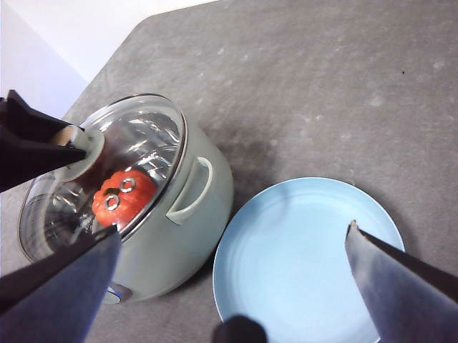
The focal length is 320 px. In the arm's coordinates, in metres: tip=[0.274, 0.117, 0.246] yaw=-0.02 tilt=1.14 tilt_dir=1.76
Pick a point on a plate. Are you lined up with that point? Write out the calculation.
Plate: at (308, 265)
Spot straight below the gripper: below the picture
Error right in the picture ≈ -0.010 m
Error up in the picture ≈ 0.086 m
Picture right, in the arm's axes = (cos(yaw), sin(yaw)) = (cos(-0.02), sin(-0.02)) = (1.000, -0.020)
Picture up, in the arm's axes = (-sin(yaw), cos(yaw)) = (0.020, 1.000)
Move = error right × picture right + error up × picture up = -0.010 × (1.000, -0.020) + 0.086 × (0.020, 1.000) = (-0.008, 0.086) m
Target = tip + move = (0.274, 0.117) + (-0.008, 0.086) = (0.266, 0.203) m
Distance to move = √((-0.008)² + 0.086²) = 0.086 m
Lined up (within 0.02 m)? 0.086 ≥ 0.02, so no
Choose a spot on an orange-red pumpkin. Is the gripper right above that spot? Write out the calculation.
Orange-red pumpkin: at (123, 198)
Spot straight below the gripper: below the picture
Error right in the picture ≈ -0.200 m
Error up in the picture ≈ 0.163 m
Picture right, in the arm's axes = (cos(yaw), sin(yaw)) = (cos(-0.02), sin(-0.02)) = (1.000, -0.020)
Picture up, in the arm's axes = (-sin(yaw), cos(yaw)) = (0.020, 1.000)
Move = error right × picture right + error up × picture up = -0.200 × (1.000, -0.020) + 0.163 × (0.020, 1.000) = (-0.197, 0.167) m
Target = tip + move = (0.274, 0.117) + (-0.197, 0.167) = (0.077, 0.284) m
Distance to move = √((-0.197)² + 0.167²) = 0.258 m
Lined up (within 0.02 m)? 0.258 ≥ 0.02, so no
